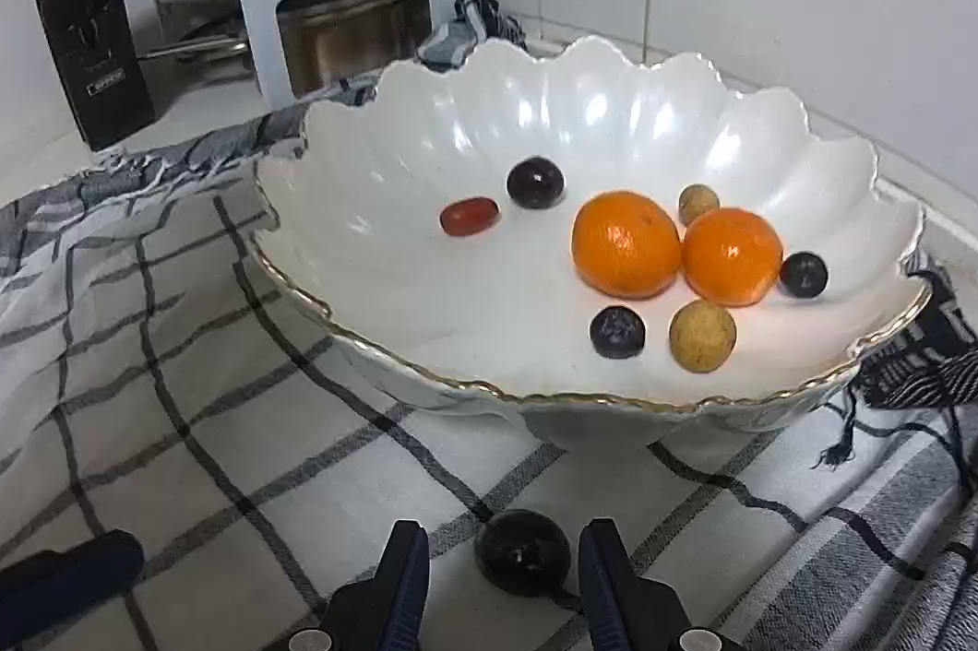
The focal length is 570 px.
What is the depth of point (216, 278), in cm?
27.8
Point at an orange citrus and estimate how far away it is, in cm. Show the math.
Location: (625, 241)
Endpoints: (571, 244), (680, 244)
Apparent size = 680 - 571 = 109 px
Real size: about 4.6 cm
Depth = focal length * real size / apparent size = 570 * 4.6 / 109 = 24.1 cm
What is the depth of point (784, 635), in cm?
14.1
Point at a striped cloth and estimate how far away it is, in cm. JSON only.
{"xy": [97, 361], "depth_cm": 24.1}
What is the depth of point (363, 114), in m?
0.274
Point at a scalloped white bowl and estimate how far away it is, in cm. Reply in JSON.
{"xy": [476, 325], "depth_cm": 23.5}
